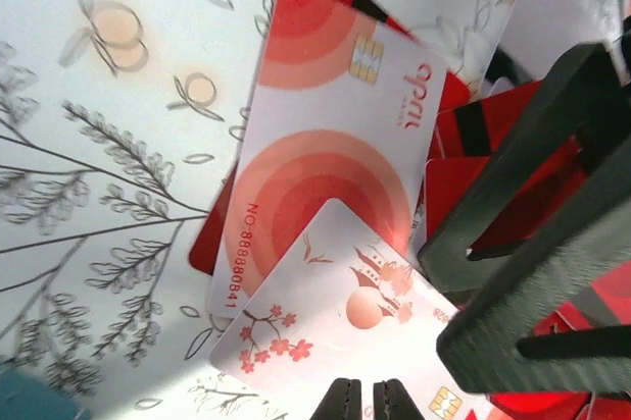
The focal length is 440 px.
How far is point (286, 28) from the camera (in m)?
0.110
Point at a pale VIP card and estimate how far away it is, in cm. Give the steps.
Position in the image: (348, 89)
Edge pixels: (242, 151), (419, 190)
Span in the image = sqrt((419 - 242)^2 + (190 - 151)^2) = 181 px
Actual span ≈ 5.2 cm
Distance from the camera = focal length * actual span / span in the image = 440 * 5.2 / 181 = 12.6 cm
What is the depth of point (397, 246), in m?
0.131
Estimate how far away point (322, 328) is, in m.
0.123
